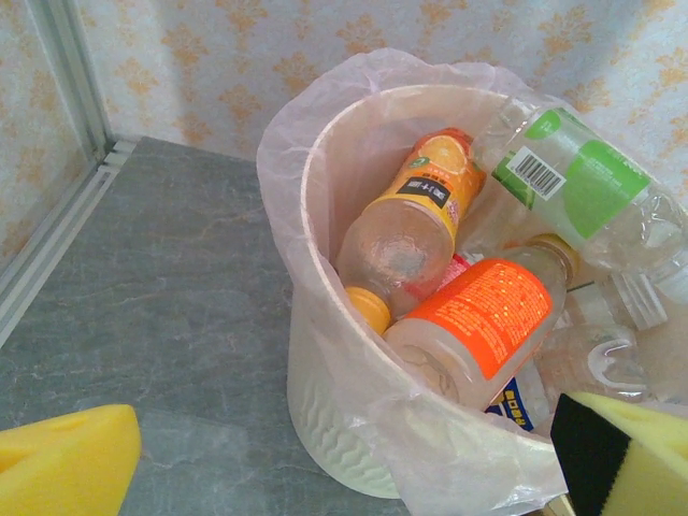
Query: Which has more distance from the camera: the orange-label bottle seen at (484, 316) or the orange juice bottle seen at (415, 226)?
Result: the orange juice bottle
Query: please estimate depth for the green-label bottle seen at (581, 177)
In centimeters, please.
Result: 24.9 cm
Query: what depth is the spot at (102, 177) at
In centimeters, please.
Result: 59.5 cm
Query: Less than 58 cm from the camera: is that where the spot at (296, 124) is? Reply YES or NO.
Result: YES
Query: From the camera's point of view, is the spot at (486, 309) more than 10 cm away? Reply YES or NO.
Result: YES
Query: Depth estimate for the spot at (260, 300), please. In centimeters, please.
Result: 51.7 cm
